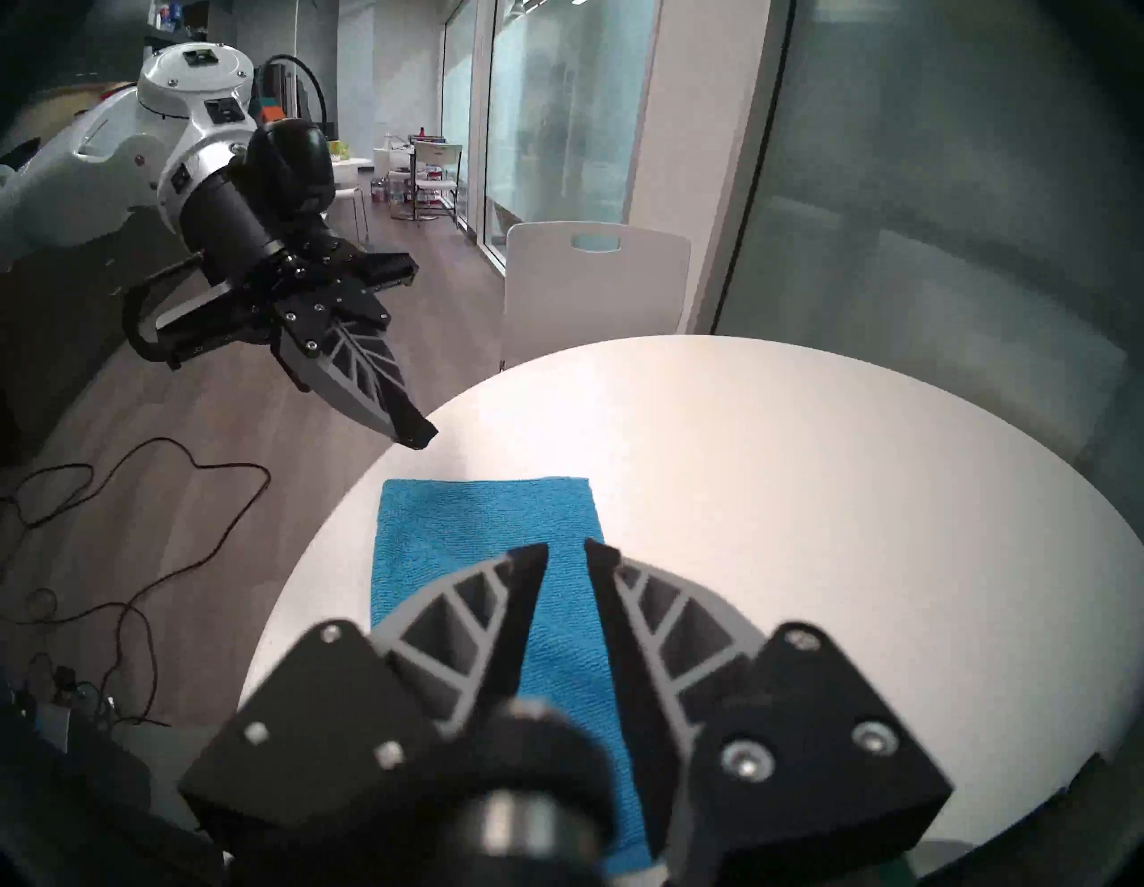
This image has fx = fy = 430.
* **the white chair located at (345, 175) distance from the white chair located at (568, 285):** 3086 millimeters.
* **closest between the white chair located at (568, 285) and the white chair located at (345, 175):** The white chair located at (568, 285).
